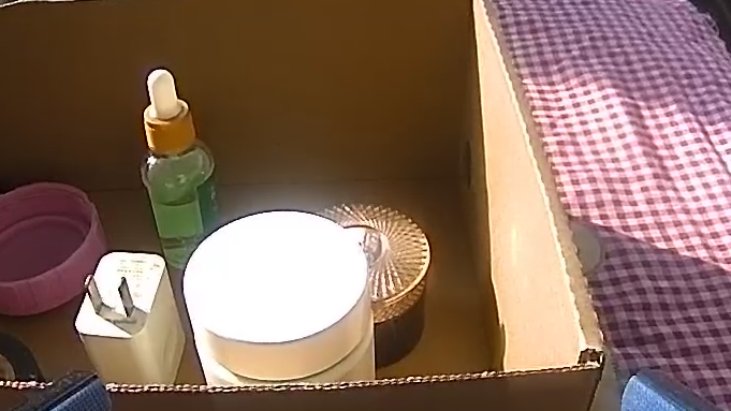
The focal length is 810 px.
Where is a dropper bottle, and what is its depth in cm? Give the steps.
Pixel: (180, 164)
Edges: (142, 171), (214, 167)
Span in pixels = sqrt((214 - 142)^2 + (171 - 167)^2) = 72 px
Physical span ≈ 3.0 cm
Depth = focal length * physical span / span in pixels = 810 * 3.0 / 72 = 33.8 cm
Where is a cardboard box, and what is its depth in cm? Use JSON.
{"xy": [360, 91], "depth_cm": 36.6}
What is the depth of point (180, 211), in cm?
33.2
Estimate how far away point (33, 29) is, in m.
0.342
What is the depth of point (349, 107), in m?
0.372
